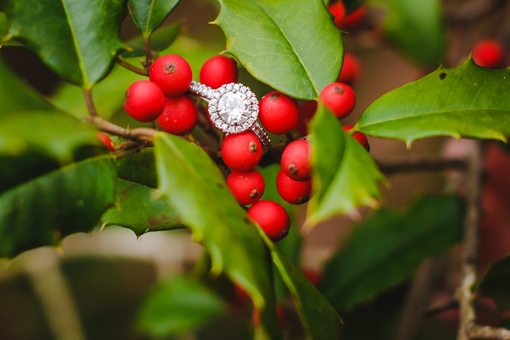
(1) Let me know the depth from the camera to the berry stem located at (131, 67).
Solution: 0.109 m
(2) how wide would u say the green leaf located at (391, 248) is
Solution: 0.024 m
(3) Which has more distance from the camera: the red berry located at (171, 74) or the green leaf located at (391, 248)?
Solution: the green leaf
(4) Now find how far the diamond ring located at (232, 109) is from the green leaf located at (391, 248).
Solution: 0.094 m
